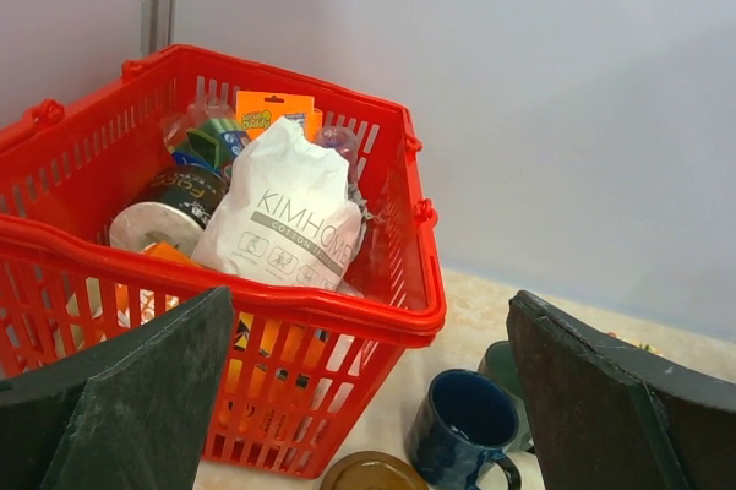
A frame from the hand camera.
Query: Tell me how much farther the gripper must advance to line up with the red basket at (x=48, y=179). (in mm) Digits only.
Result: 191
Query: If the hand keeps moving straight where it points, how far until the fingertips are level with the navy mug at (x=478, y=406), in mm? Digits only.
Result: 105
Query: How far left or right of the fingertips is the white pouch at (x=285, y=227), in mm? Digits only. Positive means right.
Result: -66
